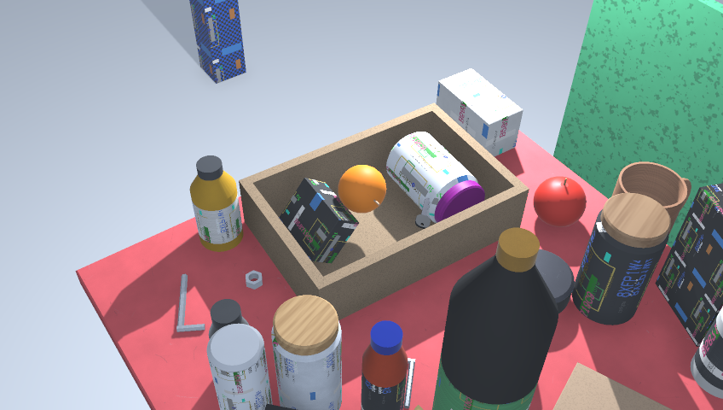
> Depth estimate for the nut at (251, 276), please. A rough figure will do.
Approximately 36 inches
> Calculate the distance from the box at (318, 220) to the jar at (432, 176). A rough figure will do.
Approximately 6 inches
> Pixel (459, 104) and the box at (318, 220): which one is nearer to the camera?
The box at (318, 220)
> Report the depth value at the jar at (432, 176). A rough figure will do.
Approximately 37 inches
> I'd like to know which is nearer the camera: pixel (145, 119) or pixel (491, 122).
Pixel (491, 122)
